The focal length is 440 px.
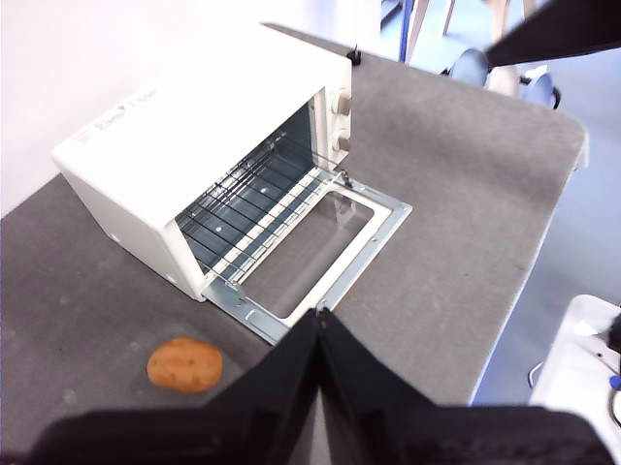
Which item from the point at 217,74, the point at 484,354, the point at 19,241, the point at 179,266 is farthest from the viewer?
the point at 19,241

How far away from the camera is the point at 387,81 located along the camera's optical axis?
2.981ft

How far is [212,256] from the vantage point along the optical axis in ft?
2.129

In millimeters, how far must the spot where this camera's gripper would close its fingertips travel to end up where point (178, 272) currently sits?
464

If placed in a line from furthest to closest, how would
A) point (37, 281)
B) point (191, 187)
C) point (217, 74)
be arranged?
point (37, 281) → point (217, 74) → point (191, 187)

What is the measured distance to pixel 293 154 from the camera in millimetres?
738

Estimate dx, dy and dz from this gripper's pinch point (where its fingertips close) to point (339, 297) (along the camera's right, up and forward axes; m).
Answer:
(0.027, -0.055, 0.451)

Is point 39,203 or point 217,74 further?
point 39,203

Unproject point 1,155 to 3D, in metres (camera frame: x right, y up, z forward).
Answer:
(-0.496, 0.122, 0.693)

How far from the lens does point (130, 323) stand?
624 millimetres

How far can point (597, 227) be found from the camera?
1579 mm

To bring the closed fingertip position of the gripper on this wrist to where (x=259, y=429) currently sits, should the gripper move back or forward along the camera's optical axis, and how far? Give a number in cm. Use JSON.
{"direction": "back", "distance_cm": 6.3}

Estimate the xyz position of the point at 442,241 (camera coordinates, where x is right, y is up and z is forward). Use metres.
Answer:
(0.191, -0.013, 0.675)

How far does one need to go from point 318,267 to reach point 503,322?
0.866 ft

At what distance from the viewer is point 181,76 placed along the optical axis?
24.10 inches

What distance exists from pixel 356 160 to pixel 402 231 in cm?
16.8

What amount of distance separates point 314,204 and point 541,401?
0.402 metres

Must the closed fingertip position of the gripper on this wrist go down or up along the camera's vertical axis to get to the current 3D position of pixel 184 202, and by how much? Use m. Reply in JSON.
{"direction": "up", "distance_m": 0.063}

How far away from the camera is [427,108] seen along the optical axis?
0.852 m

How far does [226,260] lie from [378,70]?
0.556 meters

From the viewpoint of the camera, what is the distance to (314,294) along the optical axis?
58.5 cm

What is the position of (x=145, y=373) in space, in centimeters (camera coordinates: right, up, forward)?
(-22.7, -18.4, 58.1)

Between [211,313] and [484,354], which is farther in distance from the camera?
[211,313]

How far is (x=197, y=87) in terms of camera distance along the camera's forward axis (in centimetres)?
59.4

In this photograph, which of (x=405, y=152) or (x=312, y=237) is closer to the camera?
(x=312, y=237)

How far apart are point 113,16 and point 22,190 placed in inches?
13.01

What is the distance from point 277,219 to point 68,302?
0.329 meters
